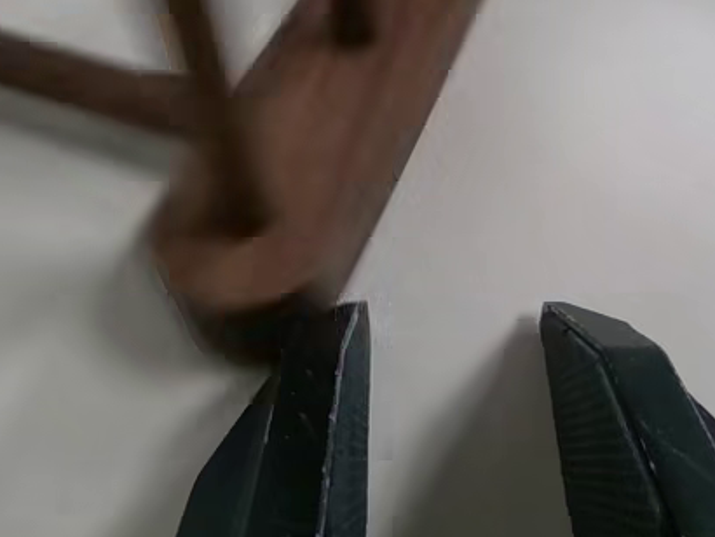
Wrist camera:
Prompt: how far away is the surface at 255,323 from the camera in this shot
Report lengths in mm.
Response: 86mm

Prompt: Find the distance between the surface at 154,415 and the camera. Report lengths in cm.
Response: 9.6cm

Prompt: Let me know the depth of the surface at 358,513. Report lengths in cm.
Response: 7.4cm

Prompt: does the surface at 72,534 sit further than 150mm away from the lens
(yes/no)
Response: no

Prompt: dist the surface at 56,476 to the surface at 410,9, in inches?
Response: 3.4in

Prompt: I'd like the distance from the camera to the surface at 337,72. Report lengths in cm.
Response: 10.4cm

